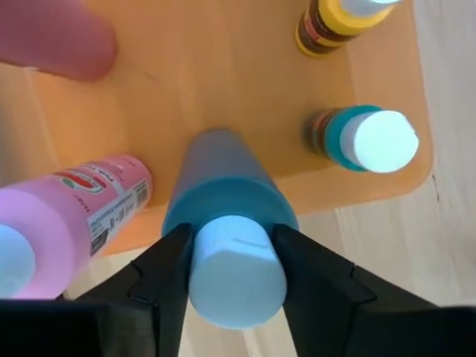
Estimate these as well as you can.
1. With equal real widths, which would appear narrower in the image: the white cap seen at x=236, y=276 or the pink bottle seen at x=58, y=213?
the pink bottle
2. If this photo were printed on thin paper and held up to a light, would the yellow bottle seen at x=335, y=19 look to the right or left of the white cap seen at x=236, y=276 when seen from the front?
right
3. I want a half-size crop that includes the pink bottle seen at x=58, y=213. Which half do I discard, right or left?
right
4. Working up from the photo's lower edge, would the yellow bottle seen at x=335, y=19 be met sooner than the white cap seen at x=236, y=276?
no
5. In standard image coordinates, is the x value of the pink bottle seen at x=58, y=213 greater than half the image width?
no
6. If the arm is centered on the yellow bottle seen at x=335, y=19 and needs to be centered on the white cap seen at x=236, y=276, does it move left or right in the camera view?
left
